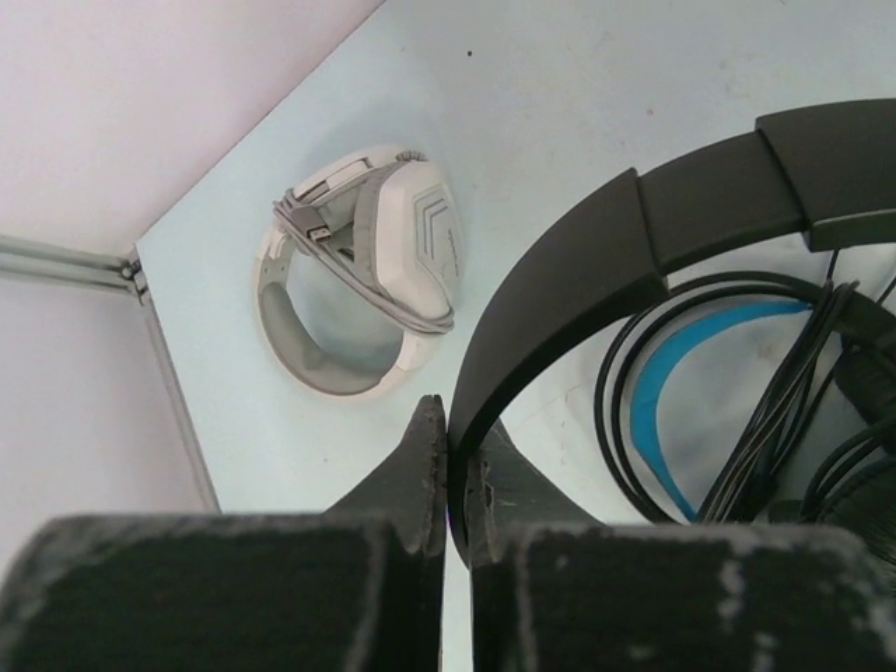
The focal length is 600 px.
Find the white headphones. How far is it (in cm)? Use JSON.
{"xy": [364, 217], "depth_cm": 41.4}
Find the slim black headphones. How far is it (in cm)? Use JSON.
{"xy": [868, 171], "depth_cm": 7.3}
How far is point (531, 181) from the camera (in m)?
0.47
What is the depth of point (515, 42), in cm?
48.3
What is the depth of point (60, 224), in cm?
62.7
